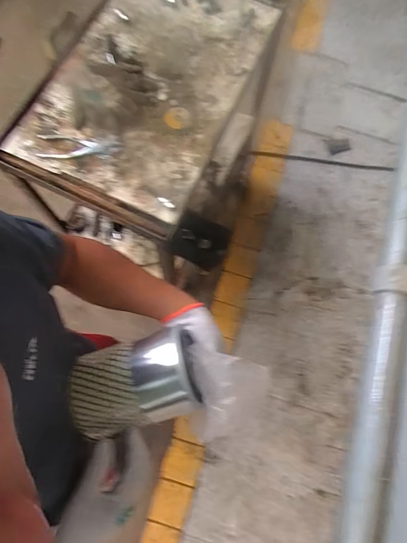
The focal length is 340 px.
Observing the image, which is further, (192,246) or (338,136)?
(338,136)

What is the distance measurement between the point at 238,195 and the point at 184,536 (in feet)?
4.962

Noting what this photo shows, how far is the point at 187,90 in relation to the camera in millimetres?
896

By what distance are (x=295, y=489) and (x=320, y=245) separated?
1077 millimetres

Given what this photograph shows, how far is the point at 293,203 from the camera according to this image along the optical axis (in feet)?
5.713

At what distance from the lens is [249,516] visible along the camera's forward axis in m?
1.378

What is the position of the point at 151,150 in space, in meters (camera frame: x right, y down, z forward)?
(-0.129, -0.302, 0.845)

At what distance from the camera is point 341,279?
1.641m

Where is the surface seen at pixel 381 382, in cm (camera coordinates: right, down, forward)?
(14.6, 9.1, 28.0)

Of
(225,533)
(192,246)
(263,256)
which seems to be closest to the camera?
(192,246)

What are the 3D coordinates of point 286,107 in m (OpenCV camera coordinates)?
(0.440, -0.869, 1.782)

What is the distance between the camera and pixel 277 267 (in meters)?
1.671

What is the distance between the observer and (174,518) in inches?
53.48

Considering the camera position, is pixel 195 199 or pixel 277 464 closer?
pixel 195 199

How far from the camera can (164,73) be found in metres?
0.910

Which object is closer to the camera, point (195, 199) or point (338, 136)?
point (195, 199)

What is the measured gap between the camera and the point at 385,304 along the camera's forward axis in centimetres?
30.2

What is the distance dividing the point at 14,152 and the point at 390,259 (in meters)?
0.862

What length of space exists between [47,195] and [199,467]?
1200 millimetres

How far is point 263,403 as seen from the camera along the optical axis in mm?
1492

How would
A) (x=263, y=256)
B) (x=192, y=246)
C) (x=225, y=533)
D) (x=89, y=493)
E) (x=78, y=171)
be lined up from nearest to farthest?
(x=89, y=493)
(x=78, y=171)
(x=192, y=246)
(x=225, y=533)
(x=263, y=256)

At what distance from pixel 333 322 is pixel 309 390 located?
0.330m

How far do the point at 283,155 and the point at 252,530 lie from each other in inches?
67.51
